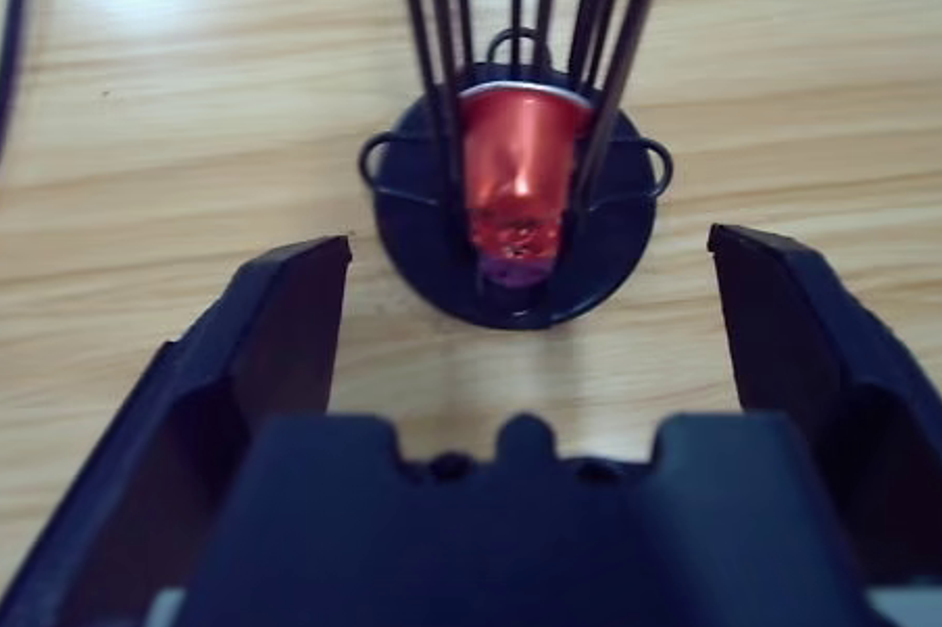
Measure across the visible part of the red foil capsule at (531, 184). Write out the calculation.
True size ≈ 2.5 cm
Endpoints: (465, 184), (569, 184)
Size in pixels = 569 − 465 = 104 px
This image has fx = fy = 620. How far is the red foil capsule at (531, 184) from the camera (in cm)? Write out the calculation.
Distance from the camera = focal length × true size ÷ size in pixels = 620 × 2.5 ÷ 104 = 14.9 cm
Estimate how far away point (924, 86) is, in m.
0.274
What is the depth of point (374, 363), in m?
0.227
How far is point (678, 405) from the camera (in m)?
0.230
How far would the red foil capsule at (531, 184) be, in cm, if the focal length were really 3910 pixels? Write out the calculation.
Distance from the camera = focal length × true size ÷ size in pixels = 3910 × 2.5 ÷ 104 = 94.0 cm
